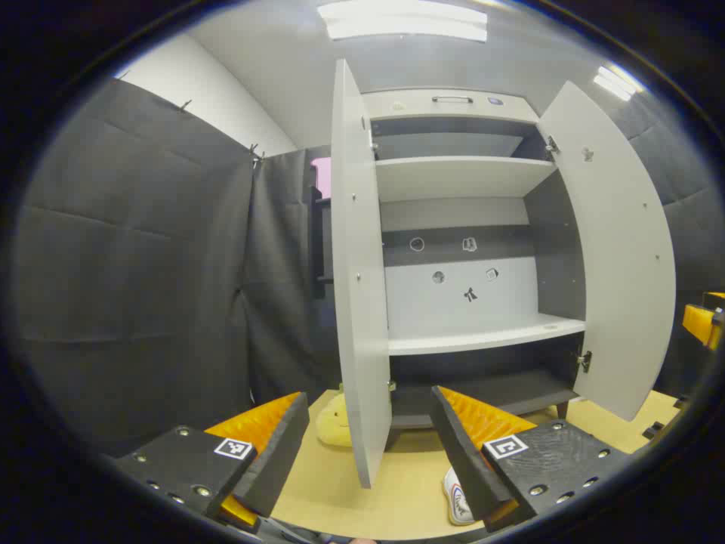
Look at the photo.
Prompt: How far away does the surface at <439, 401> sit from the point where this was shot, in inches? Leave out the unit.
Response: 4.4

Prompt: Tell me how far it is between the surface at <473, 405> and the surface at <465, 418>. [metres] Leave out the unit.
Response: 0.012

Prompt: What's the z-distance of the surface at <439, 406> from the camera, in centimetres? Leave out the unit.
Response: 10.9

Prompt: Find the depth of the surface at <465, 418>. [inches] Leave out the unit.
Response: 3.5

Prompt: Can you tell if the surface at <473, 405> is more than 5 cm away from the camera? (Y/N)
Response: Y

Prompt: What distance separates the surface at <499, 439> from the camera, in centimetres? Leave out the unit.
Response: 6.3

